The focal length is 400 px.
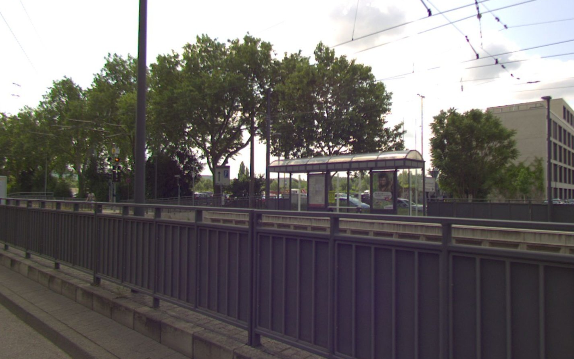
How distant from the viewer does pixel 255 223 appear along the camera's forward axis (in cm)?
1890

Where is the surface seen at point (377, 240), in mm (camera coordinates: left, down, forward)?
(-3281, 2131, 14356)

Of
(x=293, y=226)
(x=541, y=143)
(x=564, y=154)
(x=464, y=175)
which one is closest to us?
(x=293, y=226)

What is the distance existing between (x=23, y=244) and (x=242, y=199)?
3341 centimetres

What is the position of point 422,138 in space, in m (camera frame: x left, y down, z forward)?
(-20.87, -6.13, 61.17)

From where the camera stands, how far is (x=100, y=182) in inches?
2395

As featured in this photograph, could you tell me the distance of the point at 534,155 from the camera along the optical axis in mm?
57729

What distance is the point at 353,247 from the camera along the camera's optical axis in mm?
13806

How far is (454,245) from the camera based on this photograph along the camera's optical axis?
12327mm

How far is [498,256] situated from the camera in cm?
1073

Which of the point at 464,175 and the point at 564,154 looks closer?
the point at 464,175

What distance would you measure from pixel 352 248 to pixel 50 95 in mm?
71423

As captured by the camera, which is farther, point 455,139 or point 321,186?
point 455,139

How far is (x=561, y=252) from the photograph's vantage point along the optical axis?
34.1ft

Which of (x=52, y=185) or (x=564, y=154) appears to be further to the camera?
(x=52, y=185)

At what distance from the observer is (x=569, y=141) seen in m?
74.4

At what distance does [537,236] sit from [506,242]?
0.83 metres

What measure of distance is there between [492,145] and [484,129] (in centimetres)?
541

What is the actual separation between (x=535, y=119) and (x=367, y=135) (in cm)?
4027

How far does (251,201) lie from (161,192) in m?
27.3

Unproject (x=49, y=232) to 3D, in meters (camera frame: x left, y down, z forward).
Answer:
(3.50, 0.76, 6.09)

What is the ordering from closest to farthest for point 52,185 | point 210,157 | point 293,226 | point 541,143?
point 293,226 < point 210,157 < point 541,143 < point 52,185

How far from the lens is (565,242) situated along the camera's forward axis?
10394 mm
